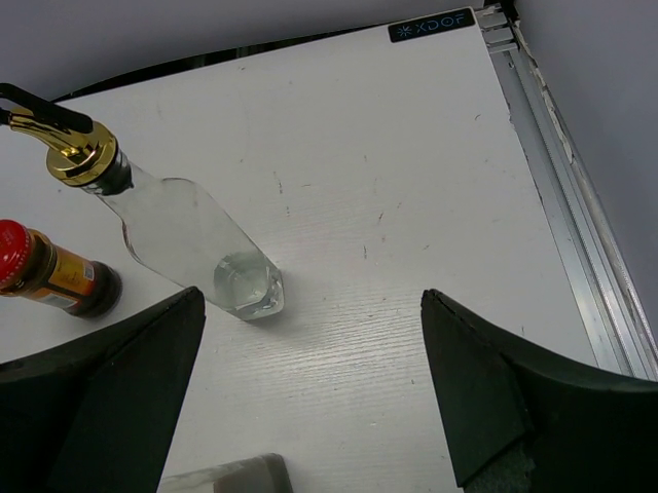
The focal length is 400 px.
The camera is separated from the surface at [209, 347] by 0.424m.
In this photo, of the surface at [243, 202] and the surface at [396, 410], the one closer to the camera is the surface at [396, 410].
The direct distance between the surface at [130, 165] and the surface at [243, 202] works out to 0.264m.
